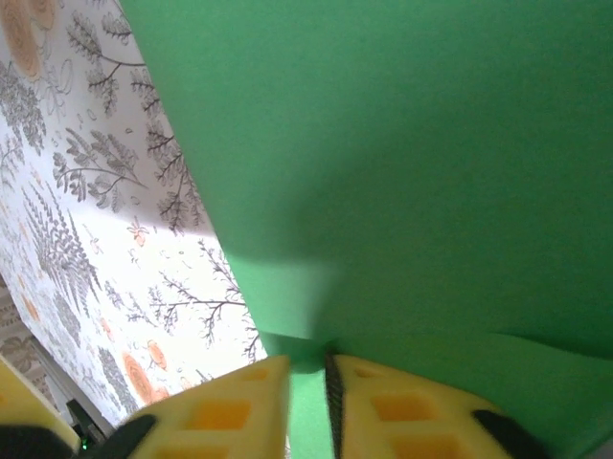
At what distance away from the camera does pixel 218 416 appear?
7.1cm

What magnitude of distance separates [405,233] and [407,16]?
3.4cm

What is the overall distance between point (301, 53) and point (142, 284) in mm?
136

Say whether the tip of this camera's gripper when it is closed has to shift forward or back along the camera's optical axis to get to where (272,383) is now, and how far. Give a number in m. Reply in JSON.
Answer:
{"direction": "back", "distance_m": 0.020}

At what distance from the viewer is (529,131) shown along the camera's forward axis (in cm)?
4.8

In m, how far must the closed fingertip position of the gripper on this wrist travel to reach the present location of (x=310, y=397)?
0.015

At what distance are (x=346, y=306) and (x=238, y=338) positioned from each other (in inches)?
2.14

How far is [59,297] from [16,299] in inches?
13.12

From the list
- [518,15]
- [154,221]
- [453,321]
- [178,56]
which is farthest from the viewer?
[154,221]

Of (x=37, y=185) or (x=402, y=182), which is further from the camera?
(x=37, y=185)

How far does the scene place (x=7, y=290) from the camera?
598mm

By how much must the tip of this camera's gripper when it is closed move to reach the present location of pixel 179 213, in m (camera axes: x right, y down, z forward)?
(-0.043, -0.041, 0.027)

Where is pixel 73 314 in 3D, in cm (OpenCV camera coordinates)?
(-18.8, 6.8, 29.4)

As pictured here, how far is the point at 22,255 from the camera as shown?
0.368 meters

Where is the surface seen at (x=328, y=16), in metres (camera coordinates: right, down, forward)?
(0.003, -0.035, 0.061)

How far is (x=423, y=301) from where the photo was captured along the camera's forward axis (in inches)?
2.67

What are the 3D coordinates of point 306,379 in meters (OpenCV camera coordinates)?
(-0.001, 0.041, 0.102)

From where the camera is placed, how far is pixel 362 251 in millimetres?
73

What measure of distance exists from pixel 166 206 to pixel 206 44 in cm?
6.0

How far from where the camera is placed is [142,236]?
148 millimetres

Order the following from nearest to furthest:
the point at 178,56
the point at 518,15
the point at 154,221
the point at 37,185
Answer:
the point at 518,15
the point at 178,56
the point at 154,221
the point at 37,185

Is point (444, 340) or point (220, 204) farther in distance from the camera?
point (220, 204)

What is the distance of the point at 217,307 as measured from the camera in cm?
12.4

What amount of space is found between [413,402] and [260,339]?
0.181 ft

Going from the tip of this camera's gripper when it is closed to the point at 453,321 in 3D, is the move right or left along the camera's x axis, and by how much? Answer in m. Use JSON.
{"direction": "right", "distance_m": 0.024}

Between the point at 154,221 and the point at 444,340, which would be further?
the point at 154,221

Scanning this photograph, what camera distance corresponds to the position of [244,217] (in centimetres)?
9.5
